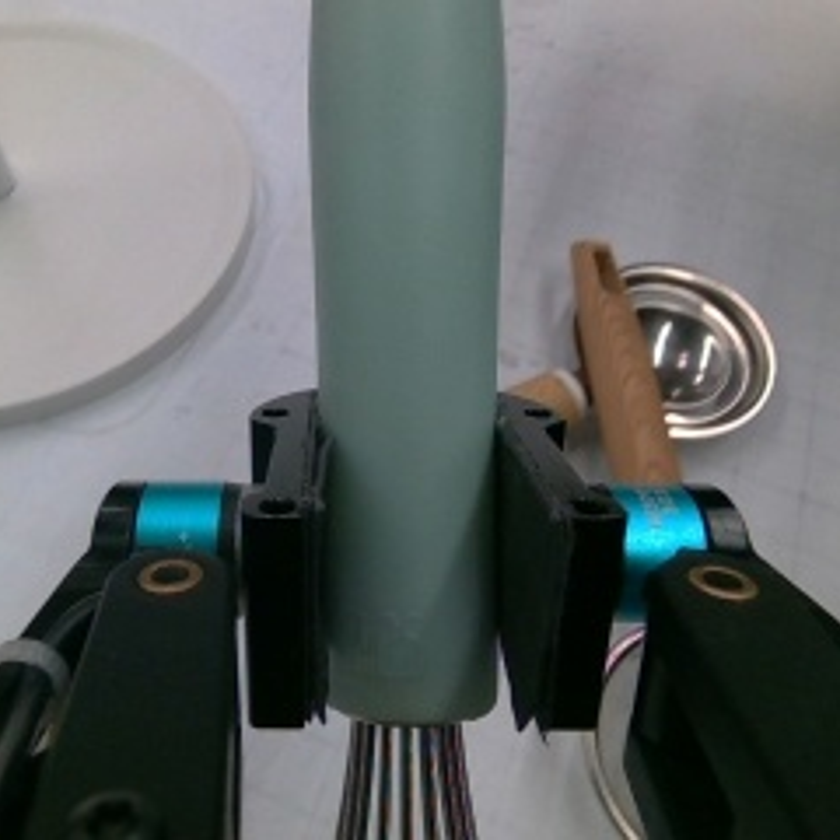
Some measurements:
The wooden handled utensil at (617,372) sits 9.8 in from the camera.
